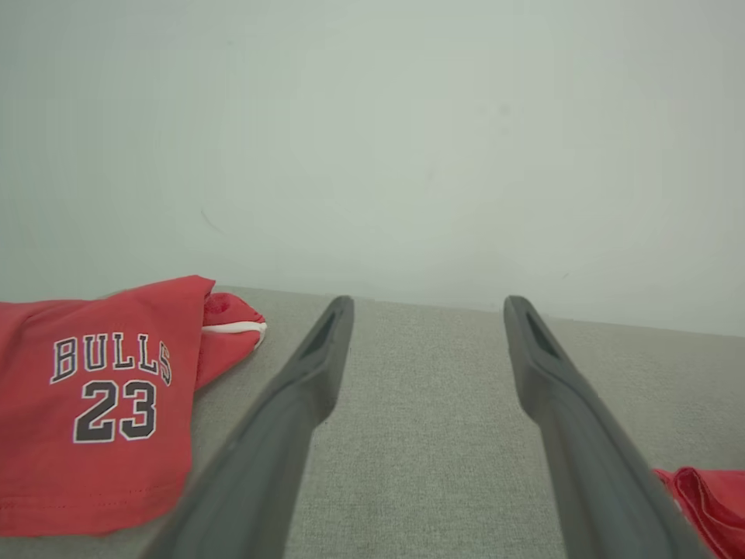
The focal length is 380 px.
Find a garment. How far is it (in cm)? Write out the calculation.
Position in the image: (67, 377)
Edge pixels: (92, 301), (100, 533)
Size in the image = √((100 − 92)² + (533 − 301)²) = 232 px
True size ≈ 11.7 cm
Depth = focal length × true size / size in the image = 380 × 11.7 / 232 = 19.2 cm
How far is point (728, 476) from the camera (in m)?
0.255
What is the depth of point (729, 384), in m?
0.406
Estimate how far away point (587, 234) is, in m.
0.599
